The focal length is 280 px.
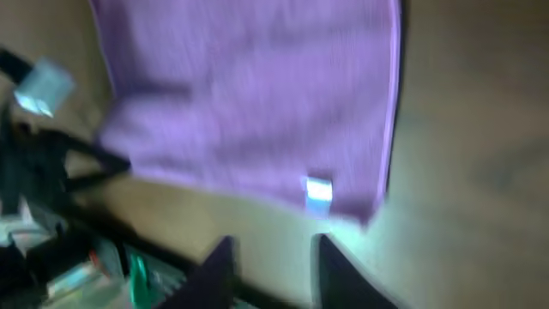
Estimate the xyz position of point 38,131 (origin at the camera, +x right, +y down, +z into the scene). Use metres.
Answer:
(-0.211, -0.019, 0.249)

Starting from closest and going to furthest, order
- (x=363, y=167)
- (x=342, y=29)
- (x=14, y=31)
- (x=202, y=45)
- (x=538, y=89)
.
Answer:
(x=538, y=89) < (x=342, y=29) < (x=363, y=167) < (x=202, y=45) < (x=14, y=31)

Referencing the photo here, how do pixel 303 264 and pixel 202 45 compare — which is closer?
pixel 202 45

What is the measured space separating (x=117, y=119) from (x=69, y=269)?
10.03 inches

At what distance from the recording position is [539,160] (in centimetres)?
14.9

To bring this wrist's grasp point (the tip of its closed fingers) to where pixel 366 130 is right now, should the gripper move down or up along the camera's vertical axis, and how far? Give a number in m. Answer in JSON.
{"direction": "up", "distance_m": 0.051}

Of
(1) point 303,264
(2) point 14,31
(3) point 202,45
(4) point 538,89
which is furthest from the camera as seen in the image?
(2) point 14,31

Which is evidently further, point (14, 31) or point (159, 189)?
point (14, 31)

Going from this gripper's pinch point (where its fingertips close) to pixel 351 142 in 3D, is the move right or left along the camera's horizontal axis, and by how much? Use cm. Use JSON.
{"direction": "right", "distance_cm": 5.6}

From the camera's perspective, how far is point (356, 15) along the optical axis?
0.559ft

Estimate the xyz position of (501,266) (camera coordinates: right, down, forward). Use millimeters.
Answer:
(145, 72, 175)

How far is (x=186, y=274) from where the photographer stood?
0.329m

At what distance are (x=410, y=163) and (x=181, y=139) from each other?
0.208m

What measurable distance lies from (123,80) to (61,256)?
0.916 ft

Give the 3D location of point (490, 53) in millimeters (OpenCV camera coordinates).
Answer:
(115, -53, 145)

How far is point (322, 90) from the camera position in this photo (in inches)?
7.72

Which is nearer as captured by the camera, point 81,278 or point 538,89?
point 538,89

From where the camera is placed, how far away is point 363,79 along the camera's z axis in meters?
0.180

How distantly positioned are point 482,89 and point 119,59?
1.030ft

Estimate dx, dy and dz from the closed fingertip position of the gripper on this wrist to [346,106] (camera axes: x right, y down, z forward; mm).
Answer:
(51, -67, 96)

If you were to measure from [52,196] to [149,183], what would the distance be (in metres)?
0.100

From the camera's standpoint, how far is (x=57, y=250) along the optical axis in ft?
1.280

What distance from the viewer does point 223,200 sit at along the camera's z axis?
0.921 ft

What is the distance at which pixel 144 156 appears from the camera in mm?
299

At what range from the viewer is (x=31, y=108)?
226 mm

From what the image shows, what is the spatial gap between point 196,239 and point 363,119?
237 mm

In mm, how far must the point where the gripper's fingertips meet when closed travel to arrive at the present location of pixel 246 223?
185
